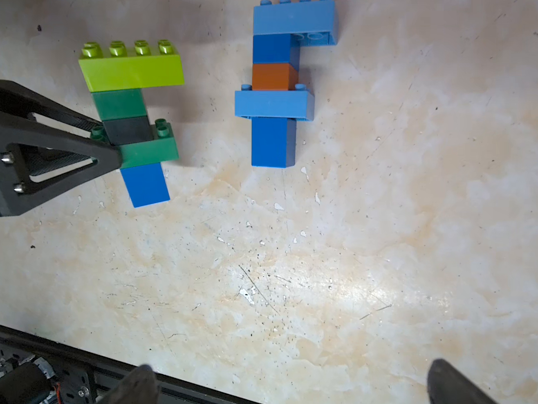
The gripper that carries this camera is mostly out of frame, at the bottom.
sideways offset of the lime lego brick at 124,68 from fingertips: 12.1 cm to the left
forward reach from the gripper tips to the lime lego brick at 124,68: 15.7 cm
Image-frame vertical shift to point the gripper at the lime lego brick at 124,68: up
